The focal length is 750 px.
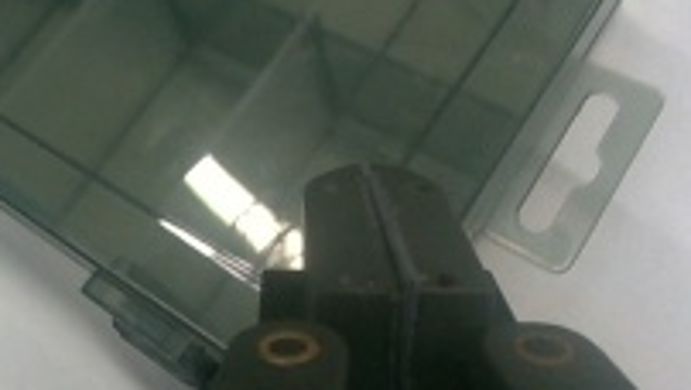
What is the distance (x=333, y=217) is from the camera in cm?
9.7

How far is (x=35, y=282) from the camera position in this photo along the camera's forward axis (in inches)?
7.36

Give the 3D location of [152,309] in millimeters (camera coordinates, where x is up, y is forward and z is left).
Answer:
(-21, 136, 36)

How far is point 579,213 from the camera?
17.5cm

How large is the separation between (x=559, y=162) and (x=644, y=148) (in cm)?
2.0

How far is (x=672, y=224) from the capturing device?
0.172 m

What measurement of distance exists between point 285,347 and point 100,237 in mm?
89

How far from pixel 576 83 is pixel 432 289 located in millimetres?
126

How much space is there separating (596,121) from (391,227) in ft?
0.354

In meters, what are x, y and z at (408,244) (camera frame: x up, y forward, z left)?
(-0.006, 0.087, -0.007)

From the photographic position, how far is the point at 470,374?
0.077m

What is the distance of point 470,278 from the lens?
8.0cm

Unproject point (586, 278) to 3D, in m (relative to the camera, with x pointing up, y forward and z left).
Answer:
(-0.019, 0.169, -0.053)

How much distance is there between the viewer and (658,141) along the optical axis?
0.180 meters

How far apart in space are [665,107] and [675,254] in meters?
0.037

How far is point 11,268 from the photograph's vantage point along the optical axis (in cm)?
18.9

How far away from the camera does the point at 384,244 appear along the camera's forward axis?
0.296ft

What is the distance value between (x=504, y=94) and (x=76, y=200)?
0.299 ft
